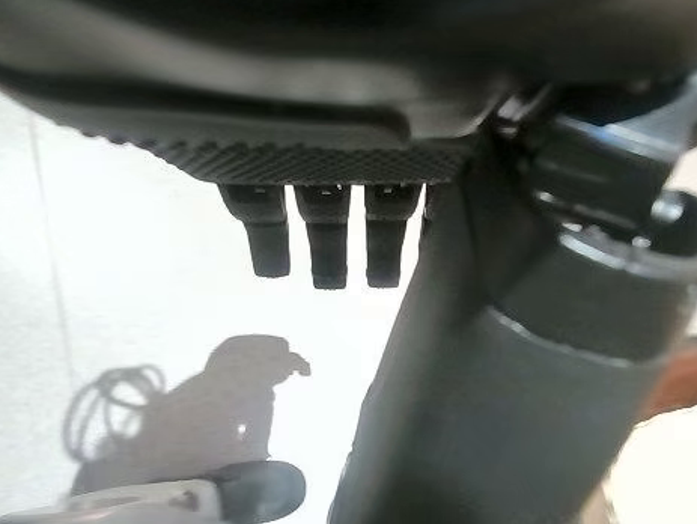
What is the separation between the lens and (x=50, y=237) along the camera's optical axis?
1.951ft

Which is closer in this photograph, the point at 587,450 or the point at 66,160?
the point at 587,450

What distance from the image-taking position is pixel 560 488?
67mm

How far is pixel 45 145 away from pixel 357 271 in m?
0.423

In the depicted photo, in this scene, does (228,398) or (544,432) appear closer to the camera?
(544,432)

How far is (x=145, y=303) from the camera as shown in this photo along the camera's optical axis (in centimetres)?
60.4

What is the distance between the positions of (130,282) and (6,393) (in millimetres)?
168

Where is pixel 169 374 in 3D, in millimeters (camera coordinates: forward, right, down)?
(584, -211, 133)

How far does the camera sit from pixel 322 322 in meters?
0.661

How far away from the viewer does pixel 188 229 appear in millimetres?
652

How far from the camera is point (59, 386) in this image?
0.541 metres

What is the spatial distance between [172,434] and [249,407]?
8.9cm

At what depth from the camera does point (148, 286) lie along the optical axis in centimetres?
61.3

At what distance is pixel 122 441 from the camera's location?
542 millimetres

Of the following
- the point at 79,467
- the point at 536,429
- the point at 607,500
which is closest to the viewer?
the point at 536,429

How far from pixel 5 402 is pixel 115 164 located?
30.6 cm

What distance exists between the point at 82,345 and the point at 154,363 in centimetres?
7.8

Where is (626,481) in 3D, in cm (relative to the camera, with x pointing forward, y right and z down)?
(29.9, 17.8, 14.1)

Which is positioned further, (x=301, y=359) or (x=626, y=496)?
(x=301, y=359)

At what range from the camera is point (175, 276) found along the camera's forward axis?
24.73 inches

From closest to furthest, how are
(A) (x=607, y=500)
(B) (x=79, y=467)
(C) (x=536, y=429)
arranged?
(C) (x=536, y=429) < (A) (x=607, y=500) < (B) (x=79, y=467)

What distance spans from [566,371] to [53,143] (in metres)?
0.721

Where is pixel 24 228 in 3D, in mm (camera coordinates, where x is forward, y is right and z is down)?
(590, -373, -38)
